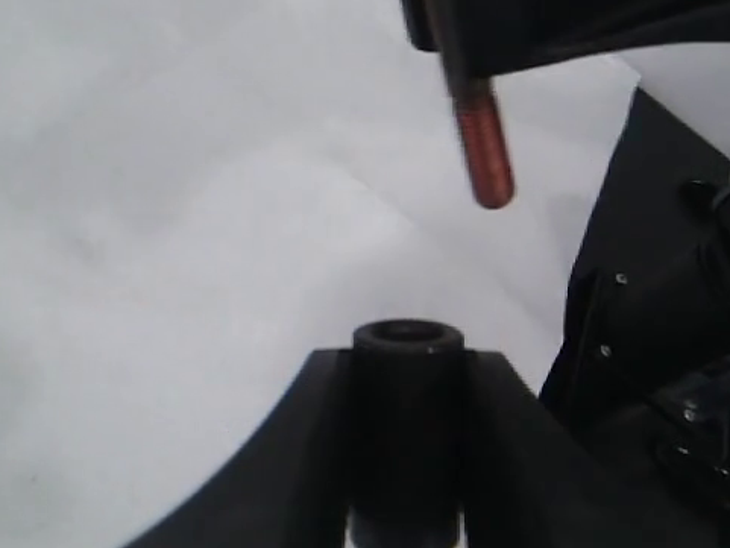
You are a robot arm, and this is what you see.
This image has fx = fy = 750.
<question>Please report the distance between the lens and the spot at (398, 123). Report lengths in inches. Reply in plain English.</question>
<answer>In this image, the depth of the spot at (398, 123) is roughly 19.5 inches.</answer>
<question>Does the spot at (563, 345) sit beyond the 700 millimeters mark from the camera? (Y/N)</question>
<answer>N</answer>
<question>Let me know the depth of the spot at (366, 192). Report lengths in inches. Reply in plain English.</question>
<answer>The range from the camera to the spot at (366, 192) is 18.0 inches.</answer>
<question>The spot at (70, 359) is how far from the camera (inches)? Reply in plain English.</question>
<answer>The estimated depth of the spot at (70, 359) from the camera is 13.1 inches.</answer>
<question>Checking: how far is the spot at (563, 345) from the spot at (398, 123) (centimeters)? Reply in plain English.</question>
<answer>In the real scene, the spot at (563, 345) and the spot at (398, 123) are separated by 17.9 centimeters, point to point.</answer>
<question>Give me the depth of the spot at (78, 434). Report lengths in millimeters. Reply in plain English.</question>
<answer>Seen from the camera, the spot at (78, 434) lies at a depth of 321 millimeters.</answer>
